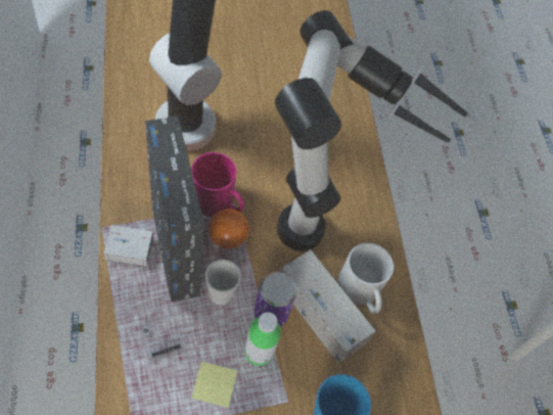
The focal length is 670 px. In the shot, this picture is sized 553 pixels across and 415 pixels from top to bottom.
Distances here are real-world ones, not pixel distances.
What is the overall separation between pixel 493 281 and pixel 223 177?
4.037 ft

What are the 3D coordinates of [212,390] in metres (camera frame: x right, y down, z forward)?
(-0.115, 0.327, 1.191)

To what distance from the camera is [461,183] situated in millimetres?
2437

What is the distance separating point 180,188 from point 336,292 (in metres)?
0.377

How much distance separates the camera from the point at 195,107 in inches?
53.80

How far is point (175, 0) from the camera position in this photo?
3.761 ft

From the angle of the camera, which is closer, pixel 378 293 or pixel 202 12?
pixel 202 12

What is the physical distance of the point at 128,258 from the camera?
1.276 metres

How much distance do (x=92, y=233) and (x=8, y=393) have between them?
552 millimetres

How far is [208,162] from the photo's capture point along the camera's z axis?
4.421 ft

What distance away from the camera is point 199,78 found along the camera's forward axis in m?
1.265

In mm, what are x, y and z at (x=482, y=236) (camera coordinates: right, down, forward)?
(704, 99, 2336)

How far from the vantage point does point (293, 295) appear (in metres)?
1.173

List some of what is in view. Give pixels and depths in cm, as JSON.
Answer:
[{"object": "mug", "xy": [367, 270], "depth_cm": 134.9}, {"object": "cup", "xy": [340, 405], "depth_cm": 120.8}]

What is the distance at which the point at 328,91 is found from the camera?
41.23 inches

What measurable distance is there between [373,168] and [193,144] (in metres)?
0.396

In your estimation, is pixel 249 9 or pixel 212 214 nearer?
pixel 212 214
